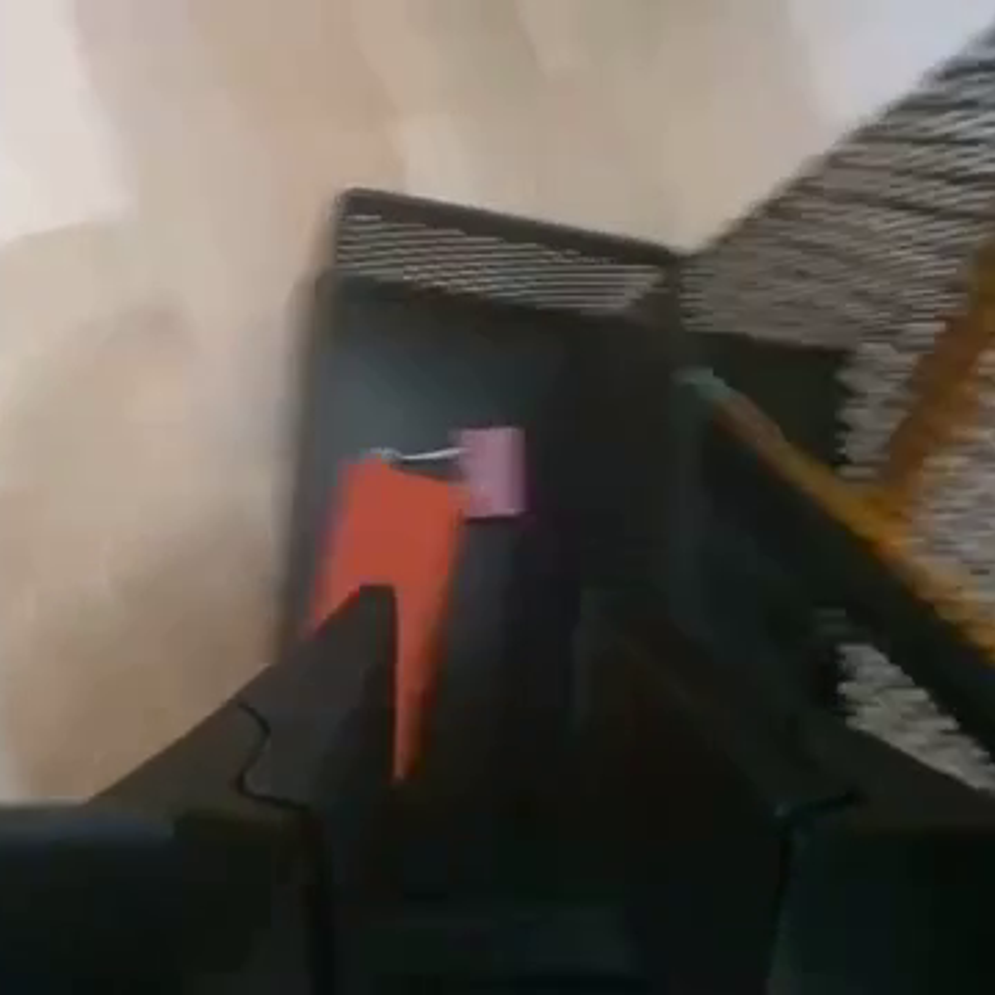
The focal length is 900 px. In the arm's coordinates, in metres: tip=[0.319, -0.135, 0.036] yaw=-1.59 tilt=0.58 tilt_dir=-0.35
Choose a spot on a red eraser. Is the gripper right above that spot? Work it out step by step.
Red eraser: at (382, 565)
Spot straight below the gripper: (434, 647)
Offset right in the picture ≈ -0.008 m
Offset up in the picture ≈ 0.012 m
Picture right, in the arm's axes = (cos(yaw), sin(yaw)) = (cos(-1.59), sin(-1.59)) = (-0.019, -1.000)
Picture up, in the arm's axes = (-sin(yaw), cos(yaw)) = (1.000, -0.019)
Move = offset right × picture right + offset up × picture up = -0.008 × (-0.019, -1.000) + 0.012 × (1.000, -0.019) = (0.012, 0.008) m
Goal = tip + move = (0.319, -0.135) + (0.012, 0.008) = (0.331, -0.127) m
Length of the move = √(0.012² + 0.008²) = 0.014 m
Lined up (within 0.02 m)? 0.014 < 0.02, so yes
